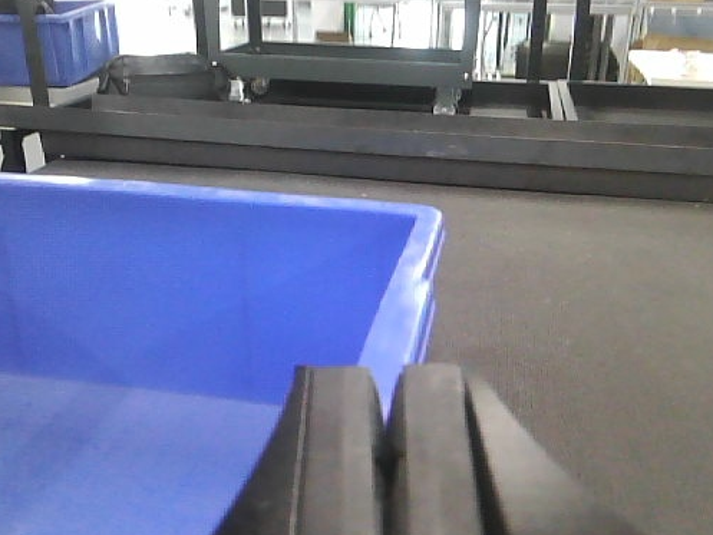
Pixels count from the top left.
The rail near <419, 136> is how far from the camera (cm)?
101.4

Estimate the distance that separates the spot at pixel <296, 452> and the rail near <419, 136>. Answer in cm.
95.2

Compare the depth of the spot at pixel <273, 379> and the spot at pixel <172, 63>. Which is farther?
spot at pixel <172, 63>

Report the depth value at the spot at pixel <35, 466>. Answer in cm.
49.1

